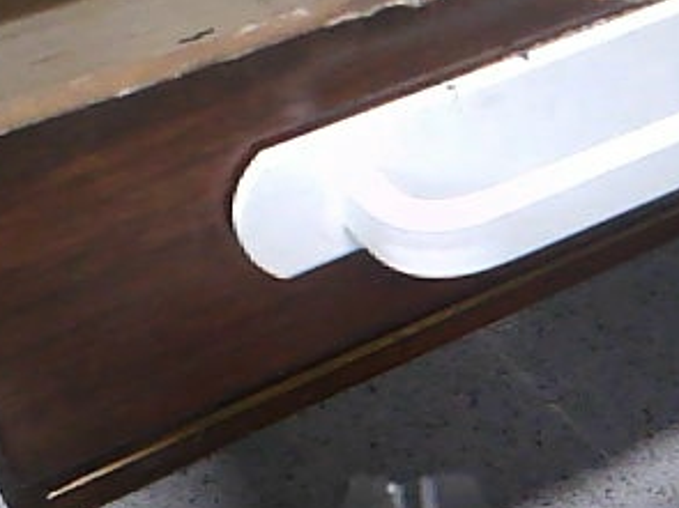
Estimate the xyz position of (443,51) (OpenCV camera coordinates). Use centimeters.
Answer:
(2.1, -4.1, 22.6)

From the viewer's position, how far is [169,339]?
0.766ft

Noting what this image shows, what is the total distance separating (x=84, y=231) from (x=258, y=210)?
0.108 feet

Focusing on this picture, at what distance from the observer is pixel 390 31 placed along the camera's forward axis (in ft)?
0.717

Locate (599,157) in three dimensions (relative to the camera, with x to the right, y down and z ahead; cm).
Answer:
(5.0, -1.9, 21.5)

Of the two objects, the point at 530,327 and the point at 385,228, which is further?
the point at 530,327

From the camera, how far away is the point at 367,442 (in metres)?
0.392

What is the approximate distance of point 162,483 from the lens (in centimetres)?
39.4

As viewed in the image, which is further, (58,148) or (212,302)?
(212,302)

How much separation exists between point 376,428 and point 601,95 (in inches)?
7.40

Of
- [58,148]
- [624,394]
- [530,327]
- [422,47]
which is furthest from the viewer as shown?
[530,327]

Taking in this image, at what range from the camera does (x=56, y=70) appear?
1.195 feet

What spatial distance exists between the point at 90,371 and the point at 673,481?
207 millimetres

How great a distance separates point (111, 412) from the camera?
238mm

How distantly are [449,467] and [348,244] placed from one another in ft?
0.541

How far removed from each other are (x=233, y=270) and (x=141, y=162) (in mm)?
33

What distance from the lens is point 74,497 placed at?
383 mm

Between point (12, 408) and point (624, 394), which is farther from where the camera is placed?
point (624, 394)

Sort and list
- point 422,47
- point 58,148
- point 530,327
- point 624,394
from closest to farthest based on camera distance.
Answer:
point 58,148 → point 422,47 → point 624,394 → point 530,327

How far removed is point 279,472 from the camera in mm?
388

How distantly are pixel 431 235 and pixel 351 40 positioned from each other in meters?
0.041

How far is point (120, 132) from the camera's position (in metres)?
0.205

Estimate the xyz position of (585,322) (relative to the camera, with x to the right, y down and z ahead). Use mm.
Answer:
(92, 26, 421)
